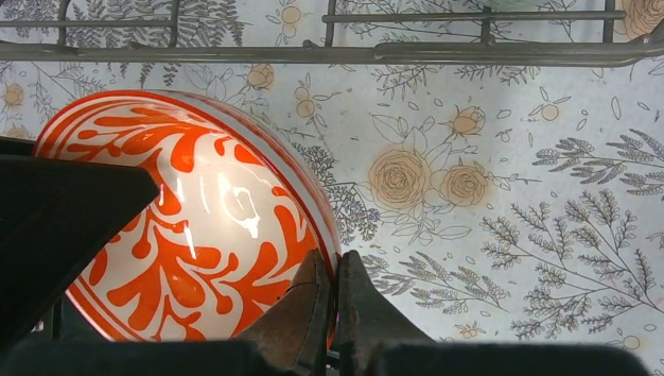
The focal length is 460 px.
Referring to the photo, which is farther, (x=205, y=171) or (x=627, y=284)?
(x=627, y=284)

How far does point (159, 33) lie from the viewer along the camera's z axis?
33.3 centimetres

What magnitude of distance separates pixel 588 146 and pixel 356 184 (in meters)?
0.141

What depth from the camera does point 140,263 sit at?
0.187m

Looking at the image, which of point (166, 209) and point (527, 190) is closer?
point (166, 209)

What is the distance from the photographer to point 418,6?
28.1 cm

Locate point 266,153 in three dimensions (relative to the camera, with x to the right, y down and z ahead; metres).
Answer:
(-0.017, -0.009, 0.122)

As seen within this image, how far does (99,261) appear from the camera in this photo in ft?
0.585

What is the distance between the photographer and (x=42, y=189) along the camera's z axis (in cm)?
14.2

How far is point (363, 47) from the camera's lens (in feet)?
0.962

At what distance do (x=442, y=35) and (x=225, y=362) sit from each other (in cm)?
27.8

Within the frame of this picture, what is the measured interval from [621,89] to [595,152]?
37 mm

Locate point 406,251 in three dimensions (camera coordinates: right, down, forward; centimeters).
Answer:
(5.0, 4.2, 30.3)

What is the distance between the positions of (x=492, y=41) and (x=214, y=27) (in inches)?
7.23

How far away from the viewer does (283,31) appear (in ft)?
1.006

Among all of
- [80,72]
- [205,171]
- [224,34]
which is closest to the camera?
[205,171]

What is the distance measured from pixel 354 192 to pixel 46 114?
26.0cm

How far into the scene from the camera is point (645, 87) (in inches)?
9.97

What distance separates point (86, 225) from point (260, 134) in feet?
0.247

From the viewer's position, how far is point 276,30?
308mm

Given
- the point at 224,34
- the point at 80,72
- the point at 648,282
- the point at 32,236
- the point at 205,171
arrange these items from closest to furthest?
the point at 32,236 → the point at 205,171 → the point at 648,282 → the point at 224,34 → the point at 80,72

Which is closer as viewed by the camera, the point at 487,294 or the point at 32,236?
the point at 32,236

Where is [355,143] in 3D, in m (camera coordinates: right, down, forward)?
(0.016, -0.029, 0.303)
